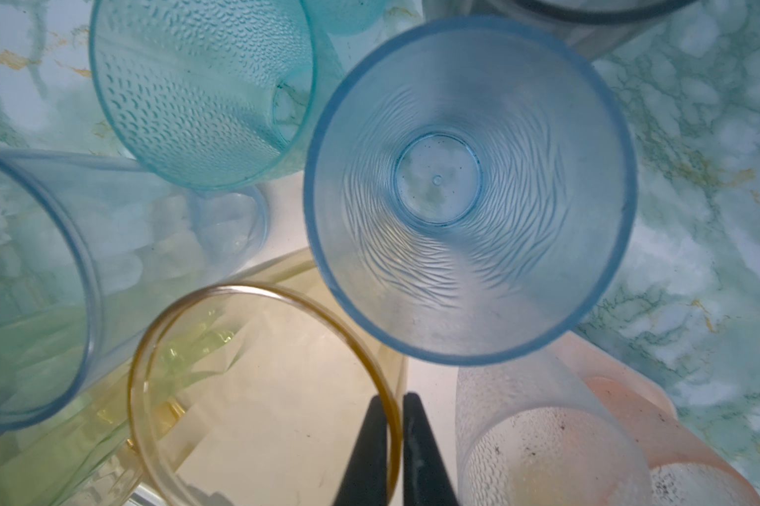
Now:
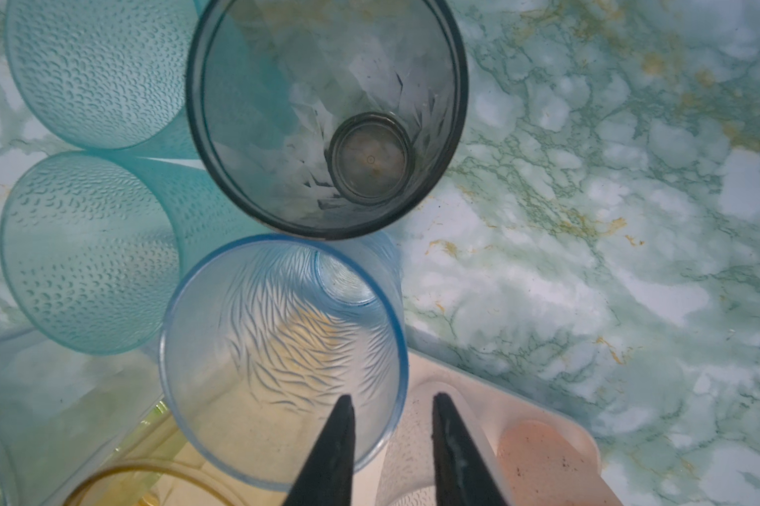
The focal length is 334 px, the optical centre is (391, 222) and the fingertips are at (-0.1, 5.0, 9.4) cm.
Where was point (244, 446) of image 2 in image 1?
[375, 308]
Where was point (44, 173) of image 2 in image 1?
out of view
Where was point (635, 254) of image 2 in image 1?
[756, 213]
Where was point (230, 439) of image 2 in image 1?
[362, 296]
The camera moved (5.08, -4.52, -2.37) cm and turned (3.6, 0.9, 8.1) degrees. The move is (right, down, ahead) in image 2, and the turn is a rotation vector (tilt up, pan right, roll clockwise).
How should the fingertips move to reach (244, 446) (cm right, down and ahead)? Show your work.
In image 1: (375, 308)
Lens distortion: small
Without the rotation = (375, 308) rotated by (-3.6, -0.9, -8.1) degrees = (383, 333)
Shift in x = 383 - 244 = 139 px
Pixels from centre = 383 - 391 = -8 px
Depth = (focal length × move right - pixels from centre × move ahead) / shift = (334 × 5.08 - (-8) × (-2.37)) / 139 = (1696.72 - 18.96) / 139 = 1677.76 / 139 = 12.1 cm
Right of the camera ≈ -5.4 cm
Down from the camera ≈ 7.7 cm
Offset = (right, down, depth) - fingertips = (-5.4, 7.7, 12.1) - (-0.1, 5.0, 9.4) = (-5.3, 2.7, 2.7) cm
Between the fingers? no
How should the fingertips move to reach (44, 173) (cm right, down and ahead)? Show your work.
In image 1: out of view, so can't triangulate
Depth ≈ 13.2 cm
Right of the camera ≈ -13.8 cm
Down from the camera ≈ -1.8 cm
Offset = (right, down, depth) - fingertips = (-13.8, -1.8, 13.2) - (-0.1, 5.0, 9.4) = (-13.7, -6.8, 3.8) cm
Between the fingers? no
